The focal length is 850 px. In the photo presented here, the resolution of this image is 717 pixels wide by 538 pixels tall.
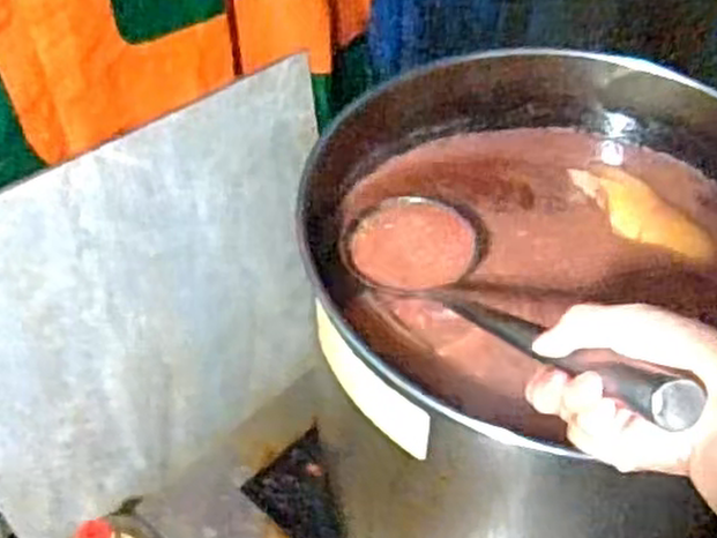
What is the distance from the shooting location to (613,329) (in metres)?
0.421

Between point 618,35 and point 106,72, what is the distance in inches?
23.93

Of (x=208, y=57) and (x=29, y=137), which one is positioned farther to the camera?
(x=208, y=57)

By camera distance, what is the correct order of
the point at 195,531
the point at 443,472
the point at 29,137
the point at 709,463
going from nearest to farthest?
the point at 709,463 < the point at 443,472 < the point at 29,137 < the point at 195,531

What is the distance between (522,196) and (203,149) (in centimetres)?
46.4

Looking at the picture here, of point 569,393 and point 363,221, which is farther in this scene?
point 363,221

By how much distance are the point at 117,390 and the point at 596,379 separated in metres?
0.986

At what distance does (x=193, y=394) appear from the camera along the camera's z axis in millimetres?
1394

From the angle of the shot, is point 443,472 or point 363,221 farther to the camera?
point 363,221

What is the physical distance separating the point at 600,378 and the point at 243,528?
0.807 meters

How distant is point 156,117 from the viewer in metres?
1.097

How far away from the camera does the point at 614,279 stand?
848 mm

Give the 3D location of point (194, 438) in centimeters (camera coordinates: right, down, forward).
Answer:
(-27.8, 28.8, 145.3)

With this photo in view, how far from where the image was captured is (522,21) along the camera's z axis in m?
1.150

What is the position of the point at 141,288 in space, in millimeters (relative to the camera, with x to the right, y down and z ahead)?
(-298, 27, 1197)

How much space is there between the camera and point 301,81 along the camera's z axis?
122.6 centimetres

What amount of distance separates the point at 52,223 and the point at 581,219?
0.629m

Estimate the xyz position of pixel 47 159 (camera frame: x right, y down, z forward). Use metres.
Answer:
(-0.357, -0.125, 1.016)

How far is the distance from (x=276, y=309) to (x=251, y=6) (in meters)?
0.492

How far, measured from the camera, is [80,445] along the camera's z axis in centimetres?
126.9

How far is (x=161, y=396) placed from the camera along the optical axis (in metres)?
1.332

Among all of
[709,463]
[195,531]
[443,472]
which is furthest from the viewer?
[195,531]

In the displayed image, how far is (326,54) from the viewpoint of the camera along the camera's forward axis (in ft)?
4.001
